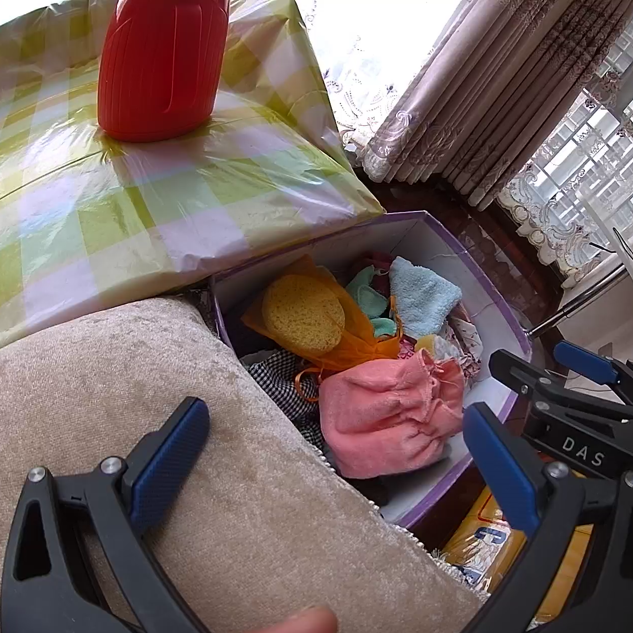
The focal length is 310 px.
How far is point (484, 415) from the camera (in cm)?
9.4
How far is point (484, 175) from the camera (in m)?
1.58
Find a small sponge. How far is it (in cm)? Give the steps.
Location: (303, 313)
Opposite edges: (266, 291), (341, 337)
Apparent size = sqrt((341 - 266)^2 + (337 - 291)^2) = 88 px
Actual size: about 7.9 cm
Depth = focal length * actual size / apparent size = 310 * 7.9 / 88 = 27.8 cm
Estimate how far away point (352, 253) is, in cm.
35.8
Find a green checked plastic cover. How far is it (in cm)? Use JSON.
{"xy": [149, 231], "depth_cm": 19.2}
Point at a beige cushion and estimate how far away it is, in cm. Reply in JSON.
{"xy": [263, 536], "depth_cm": 7.5}
